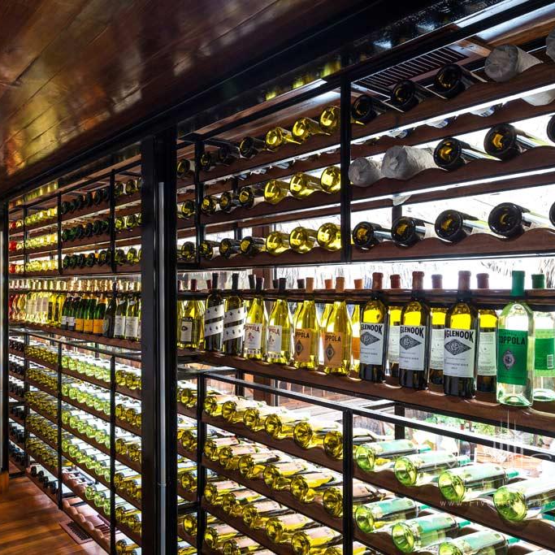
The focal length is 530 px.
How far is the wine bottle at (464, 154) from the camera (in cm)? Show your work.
Edges: (435, 165), (483, 151)
Real size: about 12.5 cm
Size in the image = sqrt((483 - 435)^2 + (165 - 151)^2) = 50 px
Distance = focal length * real size / size in the image = 530 * 12.5 / 50 = 132.5 cm
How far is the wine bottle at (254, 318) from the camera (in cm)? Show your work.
Edges: (259, 277), (253, 359)
Real size: about 31.9 cm
Size in the image = sqrt((259 - 253)^2 + (359 - 277)^2) = 82 px
Distance = focal length * real size / size in the image = 530 * 31.9 / 82 = 206.2 cm
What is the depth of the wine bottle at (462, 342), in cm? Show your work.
Edges: (463, 271), (459, 398)
Real size: about 32.0 cm
Size in the image = sqrt((463 - 459)^2 + (398 - 271)^2) = 127 px
Distance = focal length * real size / size in the image = 530 * 32.0 / 127 = 133.5 cm
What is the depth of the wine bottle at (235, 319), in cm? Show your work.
Edges: (236, 273), (232, 355)
Real size: about 34.3 cm
Size in the image = sqrt((236 - 232)^2 + (355 - 273)^2) = 82 px
Distance = focal length * real size / size in the image = 530 * 34.3 / 82 = 221.7 cm
